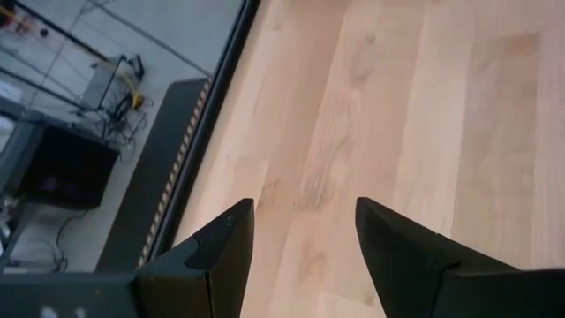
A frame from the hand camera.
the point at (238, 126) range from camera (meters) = 0.378
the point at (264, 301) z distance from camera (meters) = 0.272
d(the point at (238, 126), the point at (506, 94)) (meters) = 0.283
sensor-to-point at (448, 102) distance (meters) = 0.252
